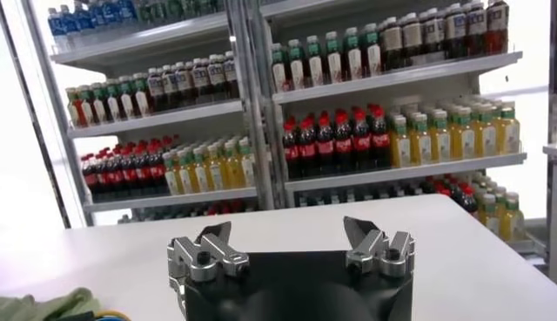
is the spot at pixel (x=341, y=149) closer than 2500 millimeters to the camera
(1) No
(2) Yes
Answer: 2
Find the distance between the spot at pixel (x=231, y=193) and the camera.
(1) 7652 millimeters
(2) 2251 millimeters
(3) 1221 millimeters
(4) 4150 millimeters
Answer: 3
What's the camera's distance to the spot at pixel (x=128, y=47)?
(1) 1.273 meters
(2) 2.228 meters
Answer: 1
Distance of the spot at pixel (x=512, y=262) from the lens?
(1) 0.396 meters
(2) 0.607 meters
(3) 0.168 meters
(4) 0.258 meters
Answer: 1
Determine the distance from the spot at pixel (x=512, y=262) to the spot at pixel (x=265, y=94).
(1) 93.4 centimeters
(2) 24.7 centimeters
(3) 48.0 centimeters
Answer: 1
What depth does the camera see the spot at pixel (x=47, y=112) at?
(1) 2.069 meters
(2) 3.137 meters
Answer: 1
